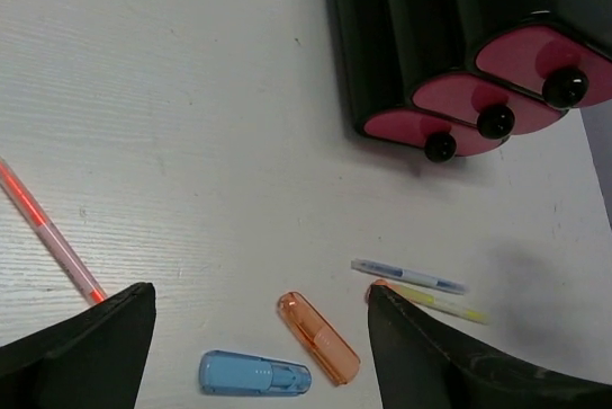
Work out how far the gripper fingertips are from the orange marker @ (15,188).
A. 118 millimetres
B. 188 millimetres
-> B.
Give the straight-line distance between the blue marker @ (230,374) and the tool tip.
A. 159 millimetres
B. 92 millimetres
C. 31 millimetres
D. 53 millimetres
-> A.
